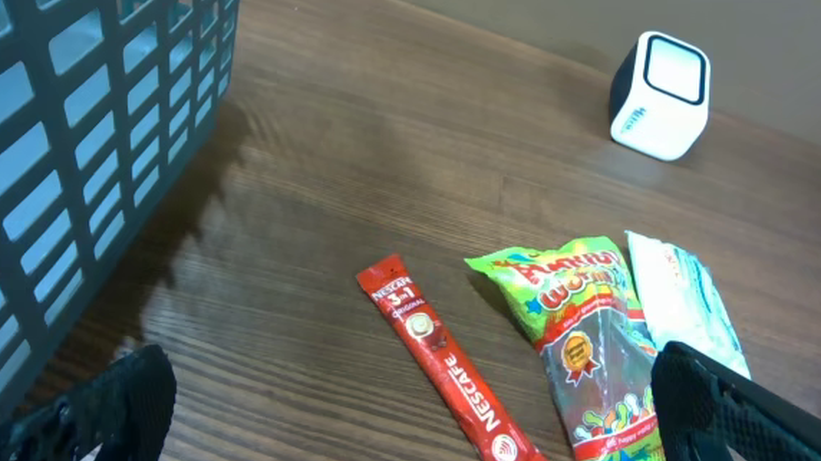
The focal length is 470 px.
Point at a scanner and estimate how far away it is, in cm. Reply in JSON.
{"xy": [658, 96], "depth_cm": 49.1}
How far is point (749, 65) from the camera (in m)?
0.608
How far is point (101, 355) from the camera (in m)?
0.247
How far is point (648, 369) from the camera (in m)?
0.281
